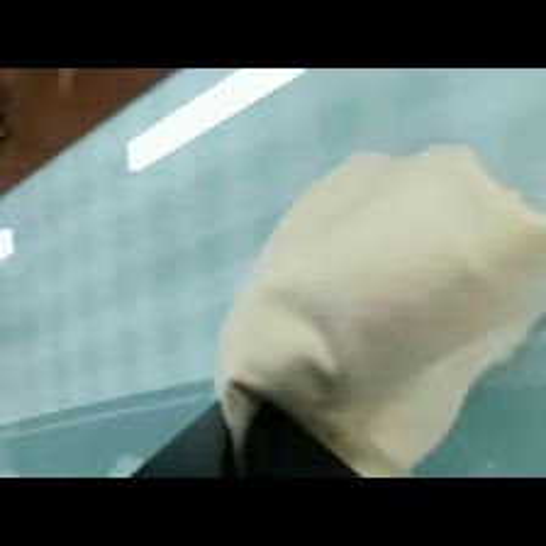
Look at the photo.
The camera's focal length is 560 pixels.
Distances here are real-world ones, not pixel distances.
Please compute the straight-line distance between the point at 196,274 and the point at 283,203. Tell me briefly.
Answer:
Somewhere around 13.2 cm.
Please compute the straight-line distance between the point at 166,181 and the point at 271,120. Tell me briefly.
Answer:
Somewhere around 15.2 cm.
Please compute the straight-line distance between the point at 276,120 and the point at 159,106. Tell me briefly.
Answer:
Somewhere around 16.9 cm.
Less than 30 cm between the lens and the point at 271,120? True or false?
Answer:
False
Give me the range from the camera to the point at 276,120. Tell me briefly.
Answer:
About 53.3 cm from the camera.
